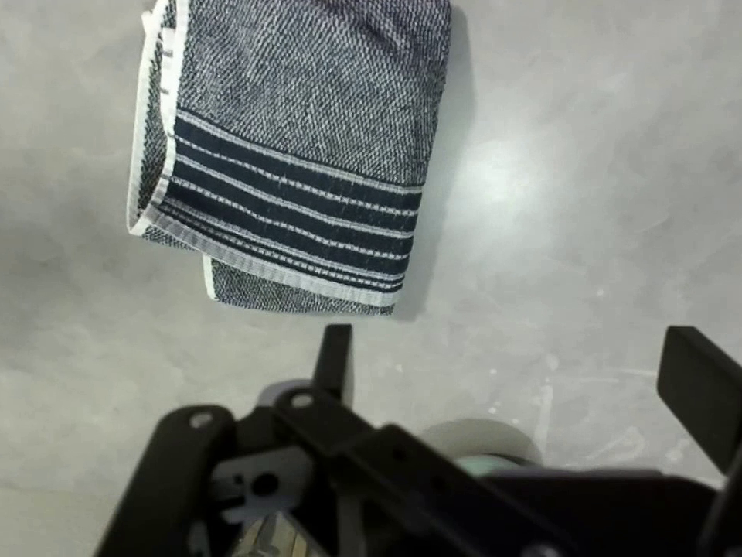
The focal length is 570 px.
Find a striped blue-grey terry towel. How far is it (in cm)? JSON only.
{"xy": [308, 116], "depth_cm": 39.7}
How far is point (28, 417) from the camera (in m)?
0.651
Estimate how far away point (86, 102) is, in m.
0.448
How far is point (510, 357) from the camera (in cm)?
56.3
